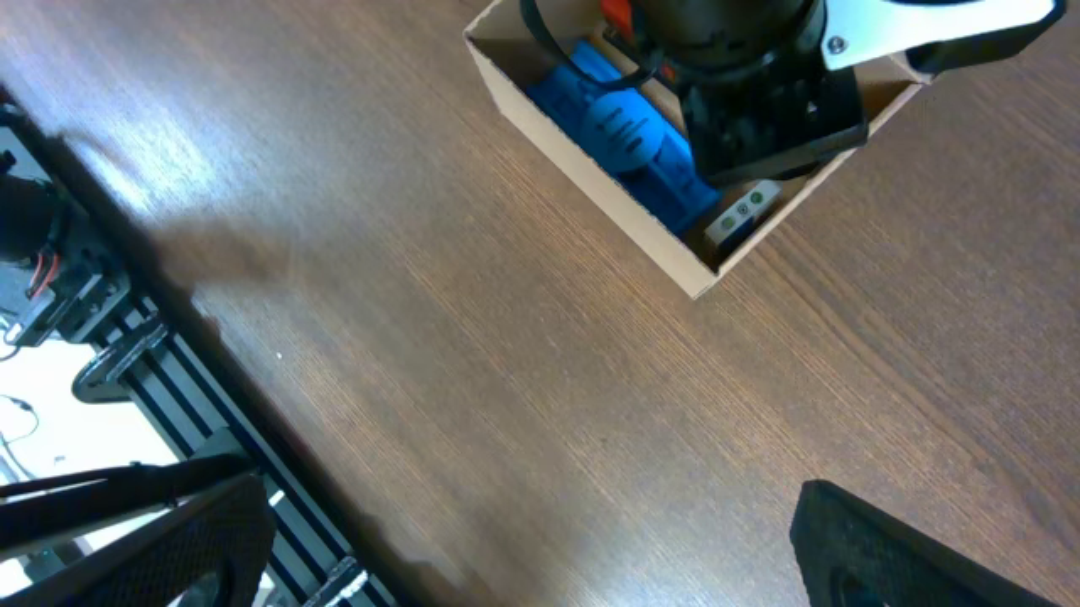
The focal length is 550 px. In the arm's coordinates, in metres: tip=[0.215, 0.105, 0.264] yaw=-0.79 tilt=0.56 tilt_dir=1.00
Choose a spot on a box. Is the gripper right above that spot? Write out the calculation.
Box: at (692, 270)
Spot straight below the gripper: (590, 401)
Offset right in the image ≈ 0.057 m
Offset up in the image ≈ 0.073 m
Image right, in the arm's axes = (cos(yaw), sin(yaw)) = (cos(-0.79), sin(-0.79)) = (0.704, -0.710)
Image up, in the arm's axes = (-sin(yaw), cos(yaw)) = (0.710, 0.704)
Move = offset right × image right + offset up × image up = 0.057 × (0.704, -0.710) + 0.073 × (0.710, 0.704) = (0.092, 0.011) m
New position = tip + move = (0.215, 0.105) + (0.092, 0.011) = (0.307, 0.116) m
Distance to move = √(0.092² + 0.011²) = 0.093 m
Lined up (within 0.02 m)? 0.093 ≥ 0.02, so no
